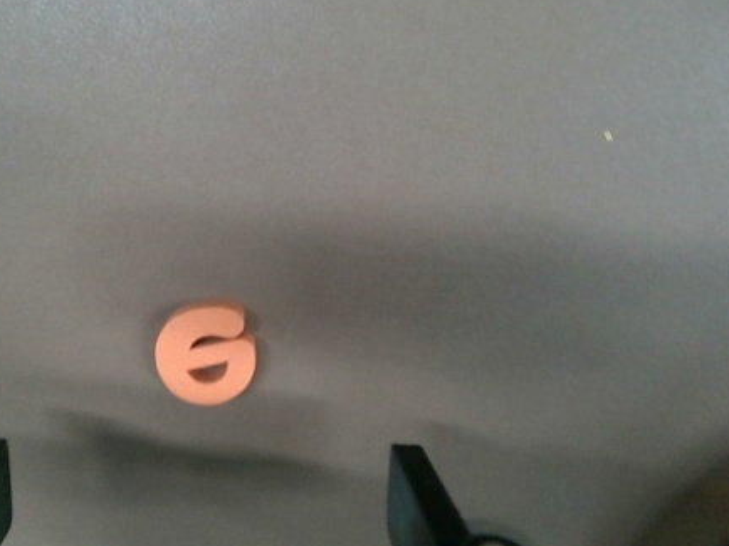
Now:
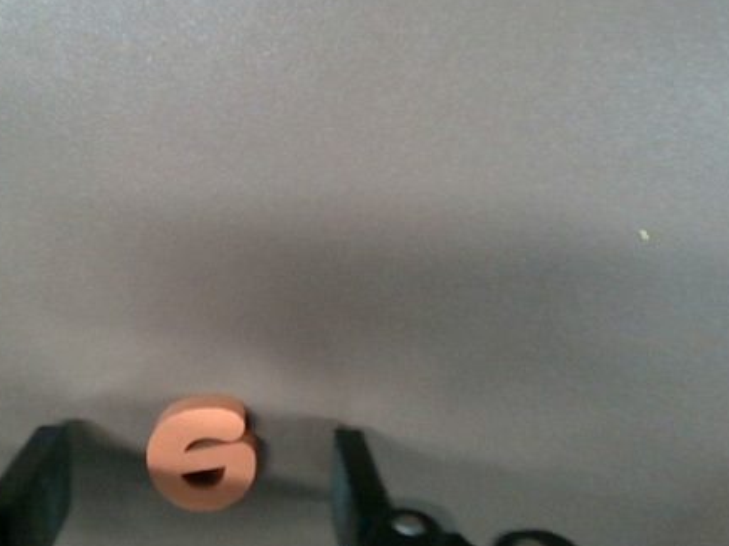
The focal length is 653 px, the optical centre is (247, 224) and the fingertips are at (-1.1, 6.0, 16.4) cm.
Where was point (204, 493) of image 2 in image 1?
[208, 387]
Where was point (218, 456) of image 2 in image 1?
[221, 352]
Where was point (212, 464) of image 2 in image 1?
[215, 360]
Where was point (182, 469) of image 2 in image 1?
[188, 365]
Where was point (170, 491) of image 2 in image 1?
[177, 386]
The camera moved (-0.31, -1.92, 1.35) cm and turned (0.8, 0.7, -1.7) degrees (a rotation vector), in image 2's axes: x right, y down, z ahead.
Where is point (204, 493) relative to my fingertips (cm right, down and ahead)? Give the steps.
Same point in image 1: (208, 387)
Lens distortion: small
Corrected for the turn = (208, 387) rotated by (-0.8, -0.7, 1.7) degrees = (195, 396)
Shift in y = 396 - 493 = -97 px
Pixels from centre = 396 - 224 = 172 px
Depth = (focal length * move down - pixels from centre * move ahead) / shift = (653 * (-1.92) - 172 * 1.35) / (-97) = (-1253.76 - 232.2) / (-97) = -1485.96 / (-97) = 15.3 cm
Right of the camera = (x - centre x) * depth / focal length = (204 - 247) * 15.3 / 653 = -1.0 cm
Down from the camera = (y - centre y) * depth / focal length = (493 - 224) * 15.3 / 653 = 6.3 cm
From the fingertips = (right, down, depth) - fingertips = (-1.0, 6.3, 15.3) - (-1.1, 6.0, 16.4) = (0.1, 0.3, -1.1) cm
Is that point where the fingertips would close? yes
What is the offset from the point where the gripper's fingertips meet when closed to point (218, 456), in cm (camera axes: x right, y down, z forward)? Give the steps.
Same point in image 1: (221, 352)
Lens distortion: small
Corrected for the turn = (221, 352) rotated by (-0.8, -0.7, 1.7) degrees = (209, 361)
Shift in y = 361 - 456 = -95 px
Pixels from centre = 361 - 224 = 137 px
Depth = (focal length * move down - pixels from centre * move ahead) / shift = (653 * (-1.92) - 137 * 1.35) / (-95) = (-1253.76 - 184.95) / (-95) = -1438.71 / (-95) = 15.1 cm
Right of the camera = (x - centre x) * depth / focal length = (218 - 247) * 15.1 / 653 = -0.7 cm
Down from the camera = (y - centre y) * depth / focal length = (456 - 224) * 15.1 / 653 = 5.4 cm
From the fingertips = (right, down, depth) - fingertips = (-0.7, 5.4, 15.1) - (-1.1, 6.0, 16.4) = (0.4, -0.6, -1.3) cm
Is that point where the fingertips would close? yes
